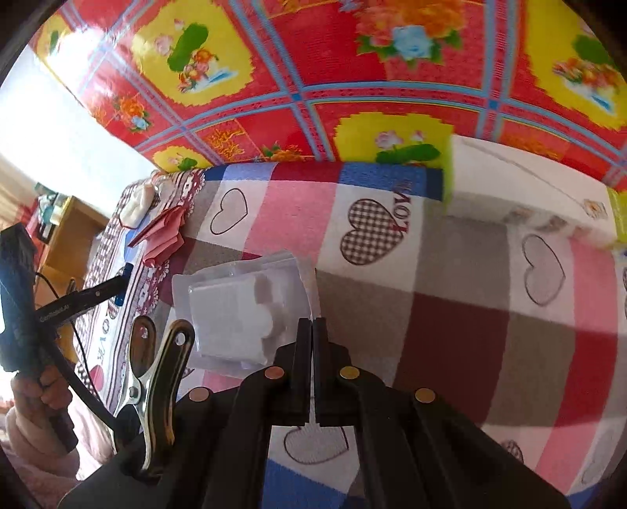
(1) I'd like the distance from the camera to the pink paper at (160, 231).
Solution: 25.7 cm
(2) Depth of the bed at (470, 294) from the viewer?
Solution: 14.5 cm
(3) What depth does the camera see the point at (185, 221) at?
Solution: 27.2 cm
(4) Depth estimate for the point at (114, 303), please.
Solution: 28.5 cm
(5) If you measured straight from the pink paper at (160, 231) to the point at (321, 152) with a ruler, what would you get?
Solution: 21.4 cm
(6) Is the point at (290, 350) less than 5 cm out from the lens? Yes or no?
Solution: no
